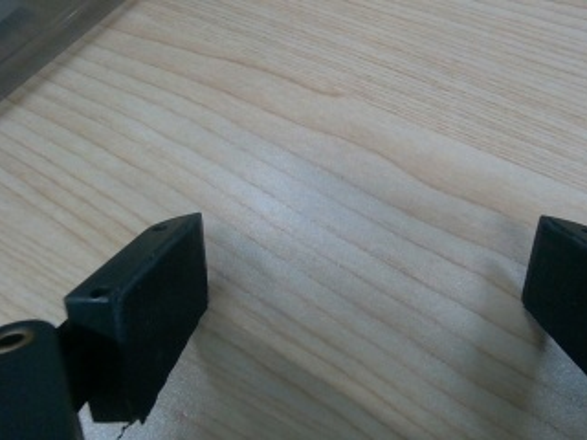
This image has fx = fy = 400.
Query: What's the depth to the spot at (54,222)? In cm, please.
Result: Around 11.7 cm
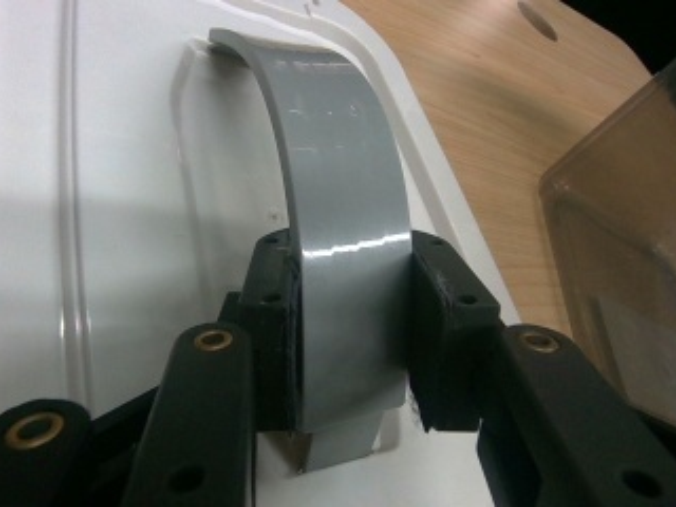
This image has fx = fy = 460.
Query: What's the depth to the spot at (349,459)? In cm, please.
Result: Around 9.1 cm
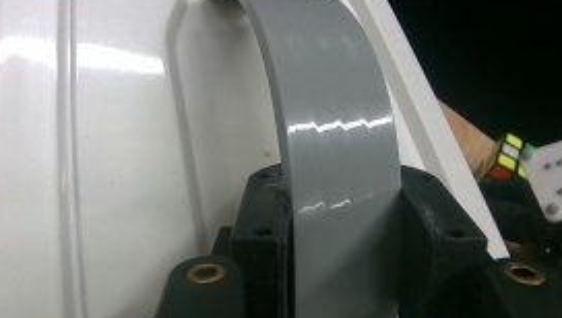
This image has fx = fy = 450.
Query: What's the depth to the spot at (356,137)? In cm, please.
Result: Around 8.5 cm
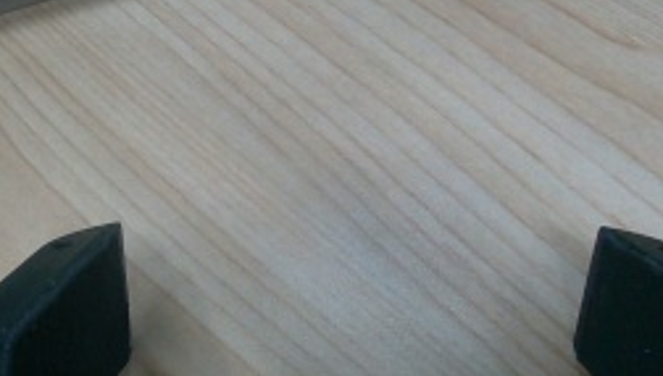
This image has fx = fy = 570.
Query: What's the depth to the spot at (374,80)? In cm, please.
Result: Around 13.3 cm
